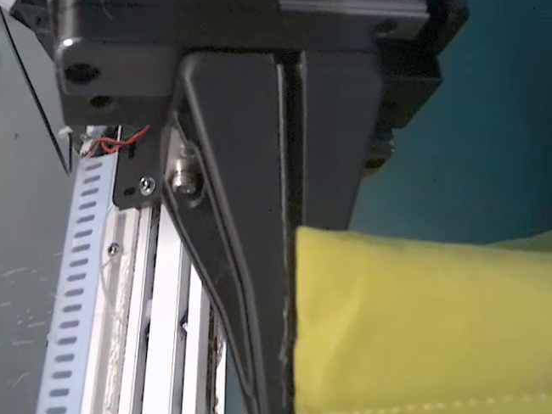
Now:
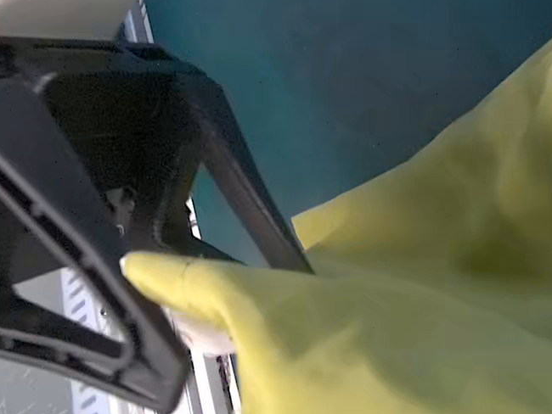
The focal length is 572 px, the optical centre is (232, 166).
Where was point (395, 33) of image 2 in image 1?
[473, 127]
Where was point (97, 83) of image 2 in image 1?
moved
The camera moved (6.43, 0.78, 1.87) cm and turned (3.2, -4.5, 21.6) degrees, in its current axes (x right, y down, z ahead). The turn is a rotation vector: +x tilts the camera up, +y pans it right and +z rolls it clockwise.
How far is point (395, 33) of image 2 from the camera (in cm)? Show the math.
In image 1: (473, 127)
Lens distortion: small, but non-square pixels can throw off triangulation
Estimated depth ≈ 30.2 cm
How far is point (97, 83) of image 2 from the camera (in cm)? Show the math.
In image 1: it moved, so can't triangulate
Estimated depth ≈ 15.9 cm
